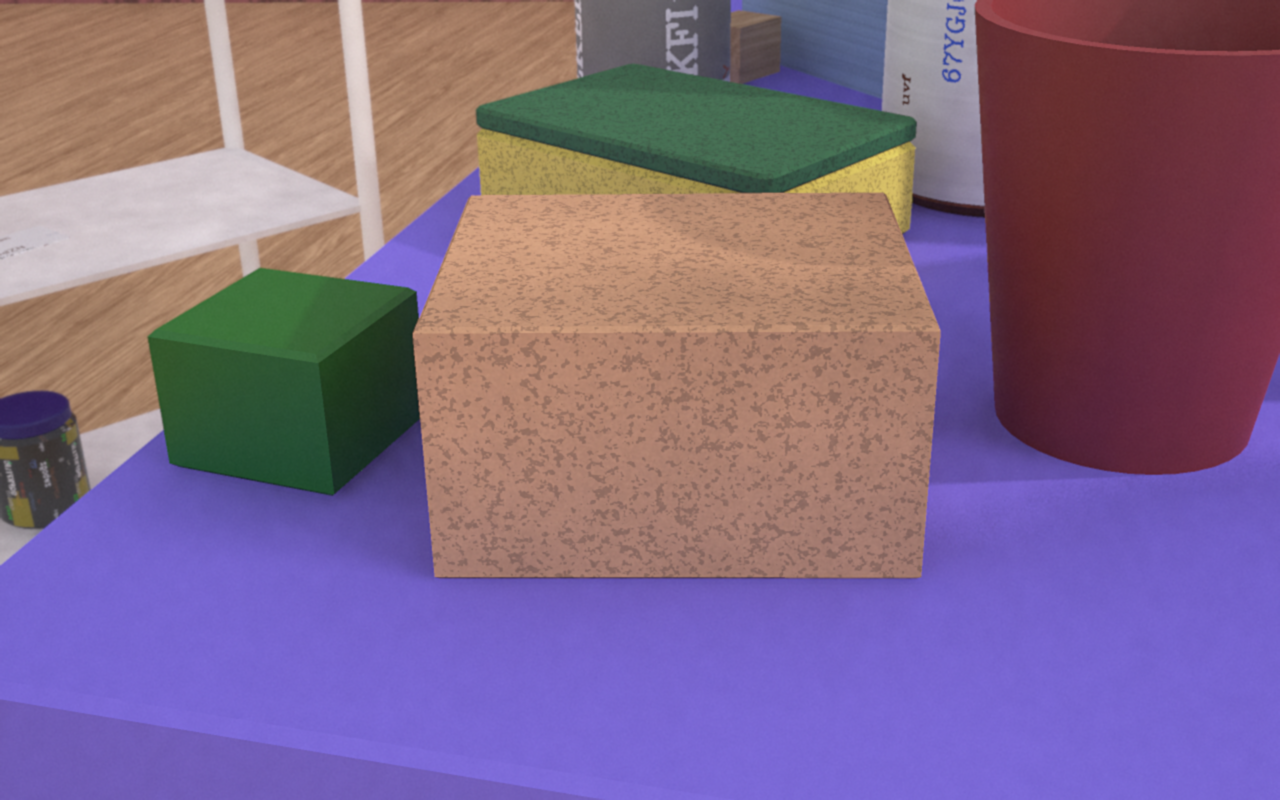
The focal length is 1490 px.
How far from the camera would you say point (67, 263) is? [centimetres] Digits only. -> 131.0
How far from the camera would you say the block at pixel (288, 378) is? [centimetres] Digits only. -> 27.4
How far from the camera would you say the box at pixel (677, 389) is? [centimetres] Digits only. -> 23.9
